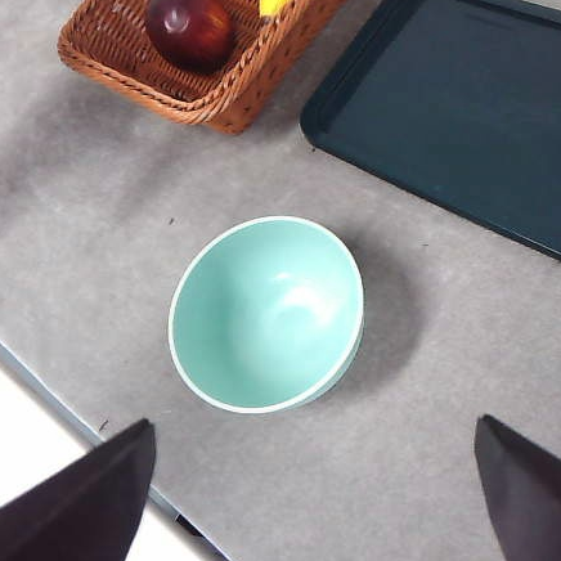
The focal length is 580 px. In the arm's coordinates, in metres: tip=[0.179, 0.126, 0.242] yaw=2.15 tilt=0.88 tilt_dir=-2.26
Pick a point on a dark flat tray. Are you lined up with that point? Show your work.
Dark flat tray: pixel (525, 117)
Going straight down, the gripper lands at: (452, 525)
Offset right in the picture ≈ 0.074 m
Offset up in the picture ≈ 0.248 m
Picture right, in the arm's axes = (cos(yaw), sin(yaw)) = (cos(2.15), sin(2.15)) = (-0.547, 0.837)
Picture up, in the arm's axes = (-sin(yaw), cos(yaw)) = (-0.837, -0.547)
Move = offset right * picture right + offset up * picture up = 0.074 * (-0.547, 0.837) + 0.248 * (-0.837, -0.547) = (-0.248, -0.074) m
Goal = tip + move = (0.179, 0.126) + (-0.248, -0.074) = (-0.069, 0.052) m
Distance to move = sqrt((-0.248)^2 + (-0.074)^2) = 0.259 m
Lined up (within 0.02 m)? 0.259 >= 0.02, so no
